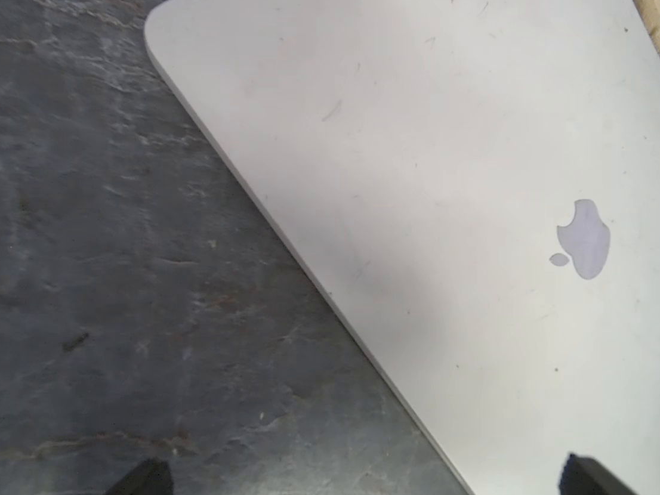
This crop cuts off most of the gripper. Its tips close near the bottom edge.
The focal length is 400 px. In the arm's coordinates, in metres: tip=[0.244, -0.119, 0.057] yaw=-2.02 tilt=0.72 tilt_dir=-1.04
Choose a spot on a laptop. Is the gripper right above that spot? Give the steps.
Laptop: pixel (462, 151)
Where the gripper would land: (302, 430)
Gap right in the picture ~ 0.060 m
Gap up in the picture ~ 0.094 m
Picture right, in the arm's axes = (cos(yaw), sin(yaw)) = (cos(-2.02), sin(-2.02)) = (-0.434, -0.901)
Picture up, in the arm's axes = (-sin(yaw), cos(yaw)) = (0.901, -0.434)
Move = gap right * picture right + gap up * picture up = 0.060 * (-0.434, -0.901) + 0.094 * (0.901, -0.434) = (0.059, -0.095) m
Goal = tip + move = (0.244, -0.119) + (0.059, -0.095) = (0.303, -0.214) m
Length of the move = sqrt(0.059**2 + (-0.095)**2) = 0.112 m
Lined up (within 0.02 m)? 0.112 >= 0.02, so no
